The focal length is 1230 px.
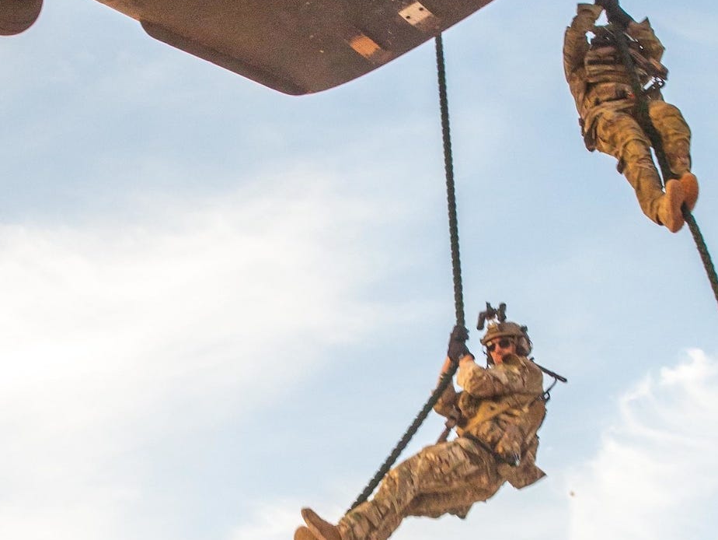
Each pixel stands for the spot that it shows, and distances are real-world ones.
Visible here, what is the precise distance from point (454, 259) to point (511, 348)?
904mm

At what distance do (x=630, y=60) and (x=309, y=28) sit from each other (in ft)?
6.65

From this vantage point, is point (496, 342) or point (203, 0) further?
point (496, 342)

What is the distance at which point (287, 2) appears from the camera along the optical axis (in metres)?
6.08

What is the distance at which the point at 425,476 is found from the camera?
6.88 meters

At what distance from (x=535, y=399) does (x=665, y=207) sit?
1.49 metres

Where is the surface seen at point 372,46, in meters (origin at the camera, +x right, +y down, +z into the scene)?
(0.07, -1.15, 6.42)

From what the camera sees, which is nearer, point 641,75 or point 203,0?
point 203,0

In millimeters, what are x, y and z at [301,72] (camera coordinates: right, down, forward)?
(-307, -1052, 6619)

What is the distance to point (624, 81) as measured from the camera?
7.17 metres

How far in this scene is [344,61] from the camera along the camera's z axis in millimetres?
6513

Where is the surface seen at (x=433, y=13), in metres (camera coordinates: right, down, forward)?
(0.37, -1.27, 6.19)

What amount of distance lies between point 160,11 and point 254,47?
526mm

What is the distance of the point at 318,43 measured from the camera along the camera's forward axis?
20.9ft

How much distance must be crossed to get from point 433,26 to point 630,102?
145cm

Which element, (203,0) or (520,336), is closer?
(203,0)

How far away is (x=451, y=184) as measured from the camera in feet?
22.5

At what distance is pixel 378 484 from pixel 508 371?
1122mm

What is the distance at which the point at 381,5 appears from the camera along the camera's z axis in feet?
20.1

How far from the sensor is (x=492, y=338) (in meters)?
7.54

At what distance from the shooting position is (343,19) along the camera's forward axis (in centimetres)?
620
